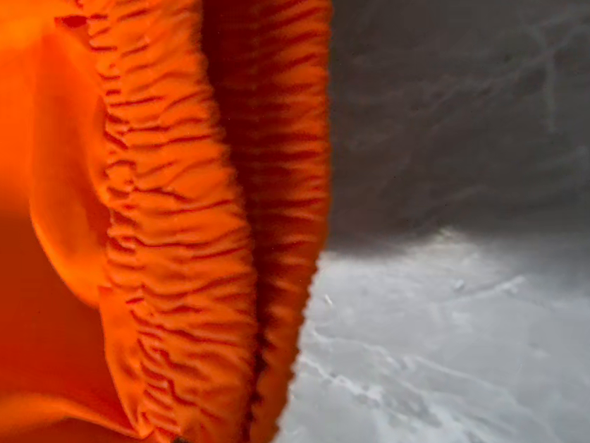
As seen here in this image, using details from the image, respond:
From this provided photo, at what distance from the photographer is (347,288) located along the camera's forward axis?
14.5 centimetres

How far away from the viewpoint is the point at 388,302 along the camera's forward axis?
0.141 meters

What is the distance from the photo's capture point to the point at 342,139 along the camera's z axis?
4.97 inches

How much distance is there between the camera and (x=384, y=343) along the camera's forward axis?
0.148 meters

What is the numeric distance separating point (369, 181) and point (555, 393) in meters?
0.065

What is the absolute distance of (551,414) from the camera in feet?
0.441

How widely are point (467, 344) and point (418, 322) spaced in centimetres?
1.2

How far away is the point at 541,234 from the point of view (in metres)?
0.117

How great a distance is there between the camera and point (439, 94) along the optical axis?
0.368ft

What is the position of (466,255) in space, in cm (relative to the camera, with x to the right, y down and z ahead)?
(4.0, 0.7, 12.6)

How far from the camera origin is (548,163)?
110 millimetres

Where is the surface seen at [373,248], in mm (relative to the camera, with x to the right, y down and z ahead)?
(20, 6, 136)

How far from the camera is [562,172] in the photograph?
0.109m

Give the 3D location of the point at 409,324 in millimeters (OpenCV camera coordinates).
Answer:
(30, 26, 142)
